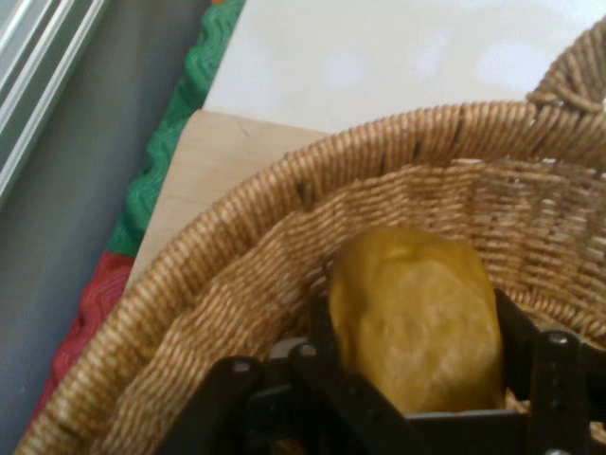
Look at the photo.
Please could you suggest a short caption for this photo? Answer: Robot gripper at a wicker basket
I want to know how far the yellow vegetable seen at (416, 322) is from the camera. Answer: About 6.3 in.
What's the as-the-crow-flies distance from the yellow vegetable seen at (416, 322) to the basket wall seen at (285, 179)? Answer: About 2.3 in.
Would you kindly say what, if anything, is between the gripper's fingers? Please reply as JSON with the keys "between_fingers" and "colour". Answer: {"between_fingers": "rounded, lumpy object", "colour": "yellowish-brown"}
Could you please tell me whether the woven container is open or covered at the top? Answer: Open at the top
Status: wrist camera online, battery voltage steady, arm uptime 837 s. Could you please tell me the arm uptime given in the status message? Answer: The arm uptime is 837 s.
